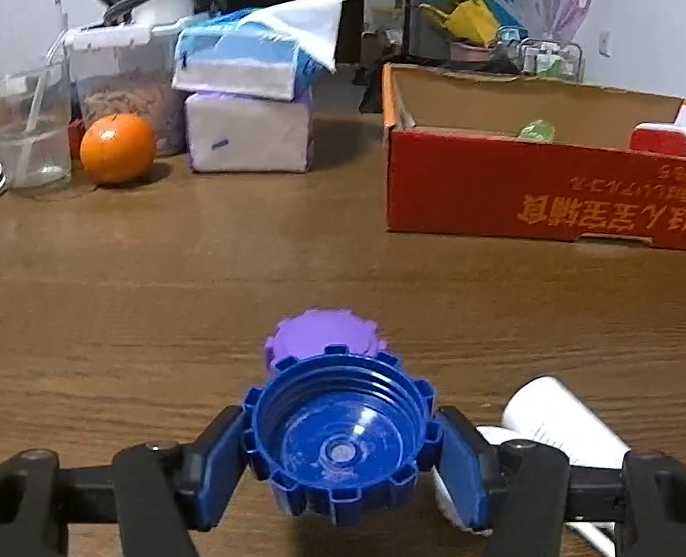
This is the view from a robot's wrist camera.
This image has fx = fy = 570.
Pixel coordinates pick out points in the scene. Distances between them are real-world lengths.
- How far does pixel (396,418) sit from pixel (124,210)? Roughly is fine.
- 33 cm.
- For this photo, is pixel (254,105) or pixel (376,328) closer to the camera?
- Pixel (376,328).
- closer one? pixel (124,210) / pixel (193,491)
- Pixel (193,491).
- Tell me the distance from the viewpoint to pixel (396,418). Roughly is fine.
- 15 cm.
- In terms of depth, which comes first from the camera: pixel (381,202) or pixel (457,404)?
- Pixel (457,404).
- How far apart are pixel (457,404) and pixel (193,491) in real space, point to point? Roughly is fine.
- 16 cm.
